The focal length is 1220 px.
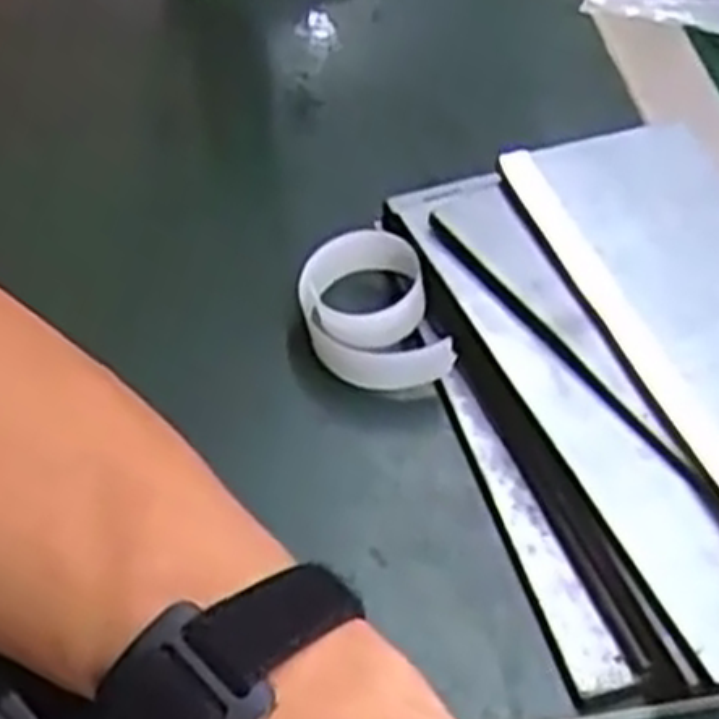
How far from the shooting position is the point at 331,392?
17.03 inches

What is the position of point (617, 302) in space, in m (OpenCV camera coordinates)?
(0.086, -0.019, 0.406)

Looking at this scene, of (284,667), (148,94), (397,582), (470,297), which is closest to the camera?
(284,667)

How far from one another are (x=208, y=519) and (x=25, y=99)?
0.924 feet

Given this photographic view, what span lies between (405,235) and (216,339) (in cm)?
8.1

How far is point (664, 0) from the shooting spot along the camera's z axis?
18.80 inches

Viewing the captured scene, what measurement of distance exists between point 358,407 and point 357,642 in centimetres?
12.9

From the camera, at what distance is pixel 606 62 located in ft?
1.854

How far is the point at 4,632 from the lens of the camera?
12.47 inches

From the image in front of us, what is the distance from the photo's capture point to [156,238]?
1.597 feet

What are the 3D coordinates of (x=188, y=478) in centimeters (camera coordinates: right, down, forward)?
(-4.8, 3.3, 34.3)

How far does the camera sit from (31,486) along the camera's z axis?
0.322m

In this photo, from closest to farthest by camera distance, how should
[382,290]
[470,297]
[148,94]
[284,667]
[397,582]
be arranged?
[284,667] → [397,582] → [470,297] → [382,290] → [148,94]

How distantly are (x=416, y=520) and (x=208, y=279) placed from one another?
135 mm

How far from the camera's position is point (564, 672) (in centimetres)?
36.3

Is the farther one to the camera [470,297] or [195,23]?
[195,23]

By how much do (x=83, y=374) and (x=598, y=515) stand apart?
0.159 m

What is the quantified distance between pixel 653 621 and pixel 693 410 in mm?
68

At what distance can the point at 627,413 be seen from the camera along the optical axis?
0.386m

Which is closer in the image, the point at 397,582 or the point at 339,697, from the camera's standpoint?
the point at 339,697

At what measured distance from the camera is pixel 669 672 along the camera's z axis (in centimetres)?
35.2

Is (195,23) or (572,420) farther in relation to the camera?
(195,23)

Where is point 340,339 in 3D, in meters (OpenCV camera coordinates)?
(-0.006, -0.007, 0.426)
